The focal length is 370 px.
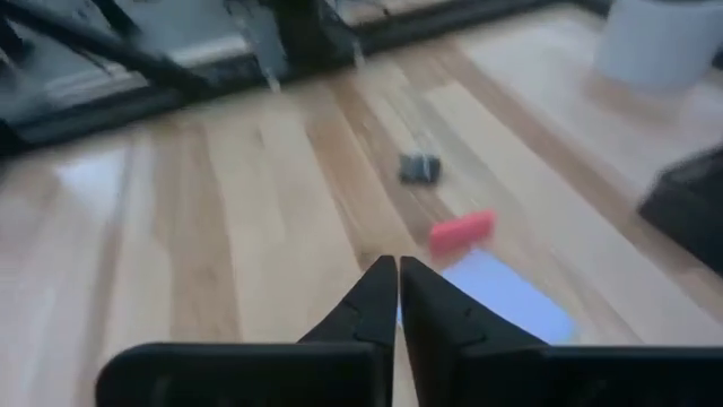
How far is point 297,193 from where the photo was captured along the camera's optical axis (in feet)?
1.031

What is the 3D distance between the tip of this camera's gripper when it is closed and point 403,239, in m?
0.162

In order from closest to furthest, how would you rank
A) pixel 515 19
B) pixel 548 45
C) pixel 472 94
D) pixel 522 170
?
pixel 522 170
pixel 472 94
pixel 548 45
pixel 515 19

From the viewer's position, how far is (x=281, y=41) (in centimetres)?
44.6

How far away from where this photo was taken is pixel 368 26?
481mm

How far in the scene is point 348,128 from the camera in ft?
1.209

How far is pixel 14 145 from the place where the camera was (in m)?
0.401

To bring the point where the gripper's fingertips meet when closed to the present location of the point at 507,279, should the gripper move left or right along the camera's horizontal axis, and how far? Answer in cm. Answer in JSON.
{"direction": "right", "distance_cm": 8.2}

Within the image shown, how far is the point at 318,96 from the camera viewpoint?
41.5 centimetres

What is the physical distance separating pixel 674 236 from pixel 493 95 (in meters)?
0.203

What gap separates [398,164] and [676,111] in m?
0.252

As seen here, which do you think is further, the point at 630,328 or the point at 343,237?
the point at 343,237

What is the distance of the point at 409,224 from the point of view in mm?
278

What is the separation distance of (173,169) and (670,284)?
16.06 inches

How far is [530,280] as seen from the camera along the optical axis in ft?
0.770

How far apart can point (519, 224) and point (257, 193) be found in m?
0.214

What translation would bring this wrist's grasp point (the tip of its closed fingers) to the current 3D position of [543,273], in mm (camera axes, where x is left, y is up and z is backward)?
(-107, -25, -128)

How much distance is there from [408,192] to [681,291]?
0.185 m

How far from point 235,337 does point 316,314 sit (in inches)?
2.12

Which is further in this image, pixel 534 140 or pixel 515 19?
pixel 515 19

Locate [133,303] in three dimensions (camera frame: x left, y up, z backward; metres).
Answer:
(0.165, -0.070, -0.261)

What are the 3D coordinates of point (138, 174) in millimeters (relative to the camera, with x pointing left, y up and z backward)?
(222, 31, -360)

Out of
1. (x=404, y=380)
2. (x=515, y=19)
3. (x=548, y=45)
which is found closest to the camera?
(x=404, y=380)

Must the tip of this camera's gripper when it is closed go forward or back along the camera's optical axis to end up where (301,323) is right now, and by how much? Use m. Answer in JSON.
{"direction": "forward", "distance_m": 0.126}

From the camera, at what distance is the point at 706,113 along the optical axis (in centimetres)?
31.7

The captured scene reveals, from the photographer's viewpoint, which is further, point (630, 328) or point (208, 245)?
point (208, 245)

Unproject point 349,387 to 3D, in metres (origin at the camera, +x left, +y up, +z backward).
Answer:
(0.001, -0.018, -0.036)
